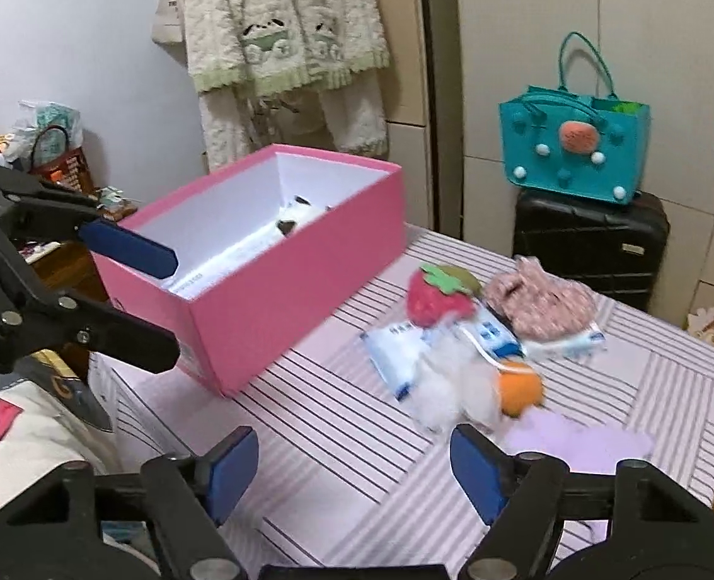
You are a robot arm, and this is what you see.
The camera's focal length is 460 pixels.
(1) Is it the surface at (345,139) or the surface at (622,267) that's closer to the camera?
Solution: surface at (622,267)
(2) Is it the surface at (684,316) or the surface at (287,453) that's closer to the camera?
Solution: surface at (287,453)
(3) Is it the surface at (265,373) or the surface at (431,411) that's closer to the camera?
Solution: surface at (431,411)
